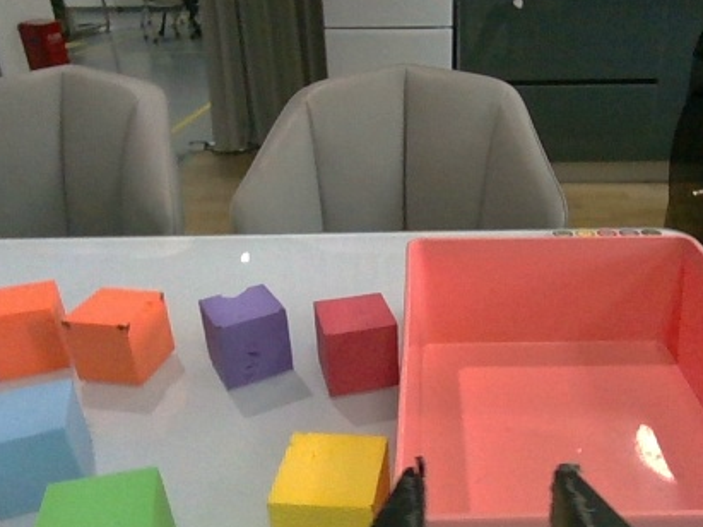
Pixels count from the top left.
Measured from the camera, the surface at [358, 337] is 54.2cm away.
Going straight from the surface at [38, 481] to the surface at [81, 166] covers 74.7cm.
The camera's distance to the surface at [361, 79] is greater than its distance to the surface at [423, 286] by 49.8cm.
